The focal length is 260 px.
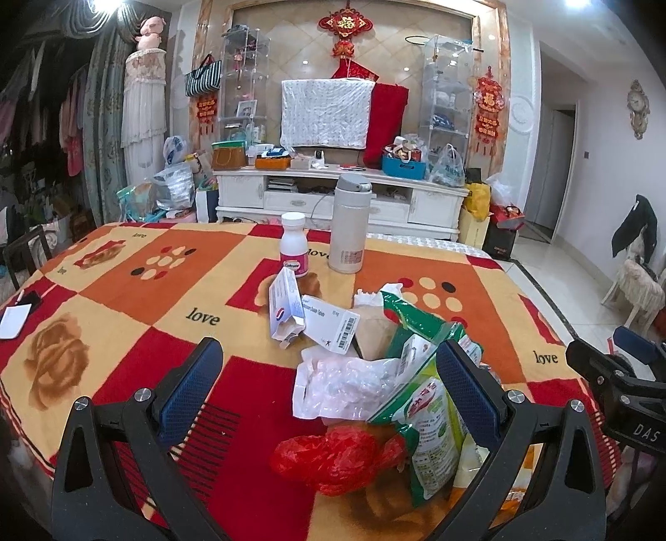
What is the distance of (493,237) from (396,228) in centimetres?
81.9

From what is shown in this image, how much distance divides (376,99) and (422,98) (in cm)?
39.4

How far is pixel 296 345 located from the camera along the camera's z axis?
1.026ft

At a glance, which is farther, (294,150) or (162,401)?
(294,150)

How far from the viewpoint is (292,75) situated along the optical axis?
1.725m

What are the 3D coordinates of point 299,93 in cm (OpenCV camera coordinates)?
(-25.4, -148.0, 175.0)

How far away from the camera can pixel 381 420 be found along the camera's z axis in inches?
6.08

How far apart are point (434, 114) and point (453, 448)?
2.029m

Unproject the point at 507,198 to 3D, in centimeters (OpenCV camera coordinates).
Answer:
(142.9, -59.2, 164.8)

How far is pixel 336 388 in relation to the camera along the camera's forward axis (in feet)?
0.713

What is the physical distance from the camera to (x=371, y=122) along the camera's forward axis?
179.1 cm

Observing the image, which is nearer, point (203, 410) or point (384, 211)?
point (203, 410)

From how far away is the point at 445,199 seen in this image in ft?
5.577

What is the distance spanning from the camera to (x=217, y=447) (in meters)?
0.181

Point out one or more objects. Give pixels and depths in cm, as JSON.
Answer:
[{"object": "tabletop", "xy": [125, 333], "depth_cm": 28.1}]

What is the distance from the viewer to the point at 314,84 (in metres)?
1.699

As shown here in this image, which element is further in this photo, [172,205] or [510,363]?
[172,205]

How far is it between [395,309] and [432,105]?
1.911 metres
